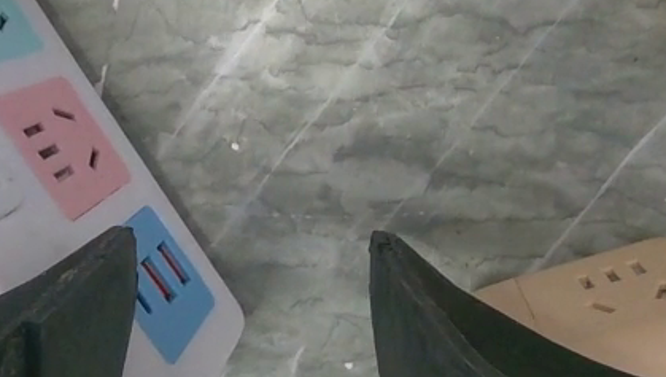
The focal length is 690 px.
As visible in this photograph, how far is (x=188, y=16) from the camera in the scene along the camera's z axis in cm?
19.0

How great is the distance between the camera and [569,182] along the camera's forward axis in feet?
0.643

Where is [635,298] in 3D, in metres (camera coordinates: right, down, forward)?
(0.069, 0.025, 0.165)

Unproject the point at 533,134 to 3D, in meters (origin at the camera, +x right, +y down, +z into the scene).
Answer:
(0.054, -0.015, 0.193)

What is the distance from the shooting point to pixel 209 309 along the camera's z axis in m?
0.187

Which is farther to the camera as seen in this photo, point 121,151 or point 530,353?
point 121,151

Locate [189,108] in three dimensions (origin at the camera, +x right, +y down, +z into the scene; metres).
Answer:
(-0.042, -0.023, 0.197)

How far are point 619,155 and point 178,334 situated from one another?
0.414 feet

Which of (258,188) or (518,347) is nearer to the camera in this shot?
(518,347)

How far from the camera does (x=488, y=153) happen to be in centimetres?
19.5

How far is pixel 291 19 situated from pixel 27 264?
0.095m

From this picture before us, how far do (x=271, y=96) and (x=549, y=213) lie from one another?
0.085 m

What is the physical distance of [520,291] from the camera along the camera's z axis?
0.188 m

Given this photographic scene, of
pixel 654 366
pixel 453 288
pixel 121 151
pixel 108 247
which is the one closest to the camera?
pixel 453 288

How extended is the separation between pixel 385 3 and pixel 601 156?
0.236 ft

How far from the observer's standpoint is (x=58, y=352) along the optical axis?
0.098 meters

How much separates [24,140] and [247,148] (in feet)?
0.213

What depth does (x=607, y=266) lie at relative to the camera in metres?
0.184

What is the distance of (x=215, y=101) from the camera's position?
0.643ft

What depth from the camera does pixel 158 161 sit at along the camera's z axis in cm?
20.2

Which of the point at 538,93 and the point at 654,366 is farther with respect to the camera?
the point at 538,93

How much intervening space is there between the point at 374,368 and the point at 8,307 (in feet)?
0.451

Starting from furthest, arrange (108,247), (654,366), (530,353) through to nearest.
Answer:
(654,366) > (108,247) > (530,353)
